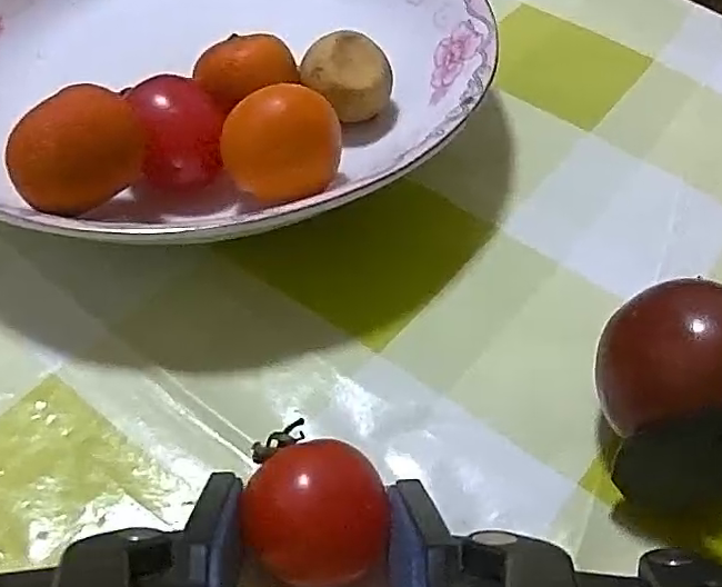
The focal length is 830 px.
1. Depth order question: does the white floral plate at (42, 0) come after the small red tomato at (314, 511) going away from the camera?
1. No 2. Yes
2. Yes
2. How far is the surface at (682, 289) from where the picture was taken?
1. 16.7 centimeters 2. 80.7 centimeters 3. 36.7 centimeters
1. 16.7 centimeters
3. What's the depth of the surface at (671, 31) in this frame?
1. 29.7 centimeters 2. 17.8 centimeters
1. 29.7 centimeters
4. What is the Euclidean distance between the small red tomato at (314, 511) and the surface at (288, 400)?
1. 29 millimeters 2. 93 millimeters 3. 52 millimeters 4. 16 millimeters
3. 52 millimeters
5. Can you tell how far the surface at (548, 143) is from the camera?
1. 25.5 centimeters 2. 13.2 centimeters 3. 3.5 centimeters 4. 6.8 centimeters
1. 25.5 centimeters
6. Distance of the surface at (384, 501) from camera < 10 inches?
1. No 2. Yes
2. Yes
